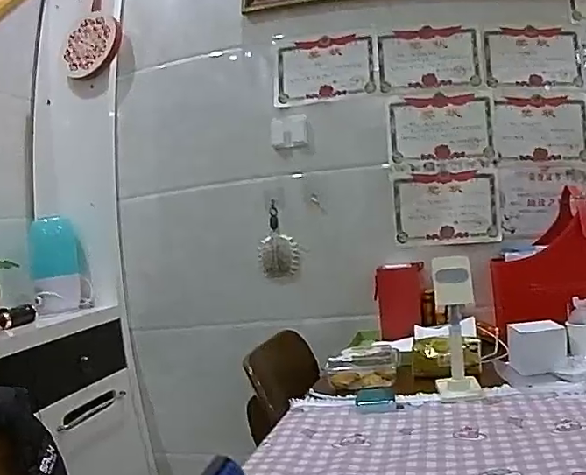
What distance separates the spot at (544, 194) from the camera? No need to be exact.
128 centimetres.

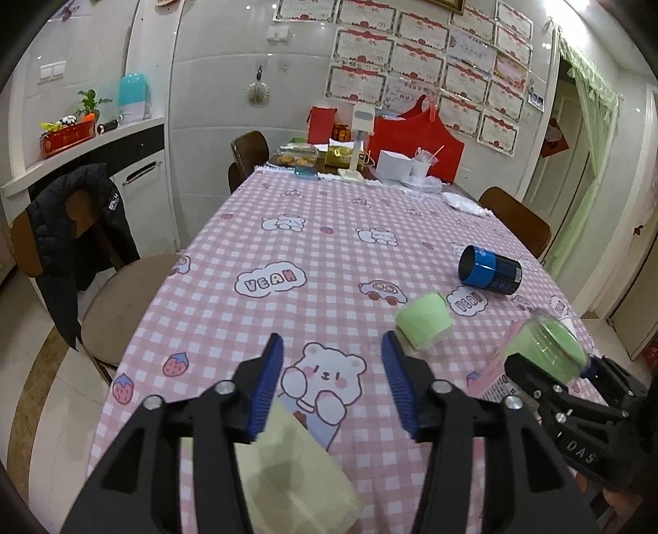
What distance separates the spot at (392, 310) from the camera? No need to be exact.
32 centimetres.

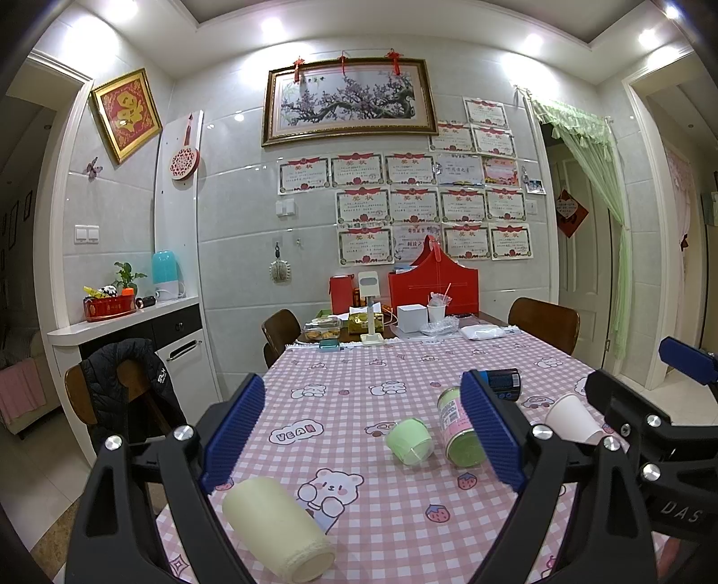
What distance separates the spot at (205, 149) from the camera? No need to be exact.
129 centimetres.

